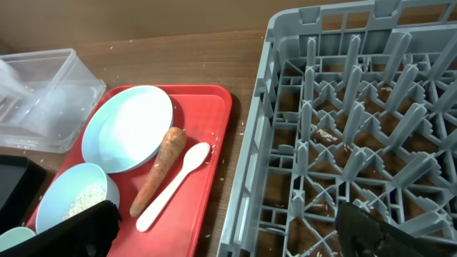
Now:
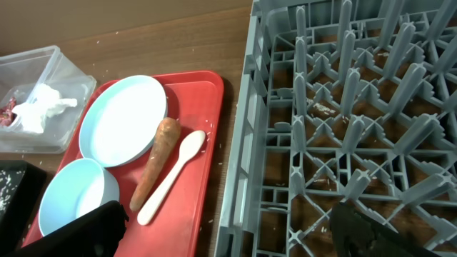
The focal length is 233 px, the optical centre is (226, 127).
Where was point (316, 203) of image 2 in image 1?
[314, 228]
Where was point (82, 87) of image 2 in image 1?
[91, 90]
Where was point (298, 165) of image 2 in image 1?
[298, 188]
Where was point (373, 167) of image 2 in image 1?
[371, 197]
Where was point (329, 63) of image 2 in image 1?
[335, 93]
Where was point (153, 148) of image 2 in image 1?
[158, 156]
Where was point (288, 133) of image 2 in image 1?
[291, 156]
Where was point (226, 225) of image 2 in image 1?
[227, 242]
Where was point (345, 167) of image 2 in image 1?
[344, 194]
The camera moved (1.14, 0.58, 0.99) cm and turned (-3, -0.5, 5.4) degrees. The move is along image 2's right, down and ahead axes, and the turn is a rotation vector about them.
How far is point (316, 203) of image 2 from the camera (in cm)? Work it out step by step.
Match in image 1: (314, 228)
Lens distortion: small
Without the rotation = (314, 228) rotated by (3, 0.5, -5.4) degrees = (323, 206)
Shift in x = 323 − 316 = 7 px, too small to triangulate
Estimated depth ≈ 25.9 cm
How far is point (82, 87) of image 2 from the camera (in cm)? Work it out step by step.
Match in image 1: (91, 90)
Lens distortion: small
Without the rotation = (91, 90) rotated by (3, 0.5, -5.4) degrees = (89, 90)
Shift in x = 89 − 82 = 7 px, too small to triangulate
Estimated depth ≈ 49.8 cm
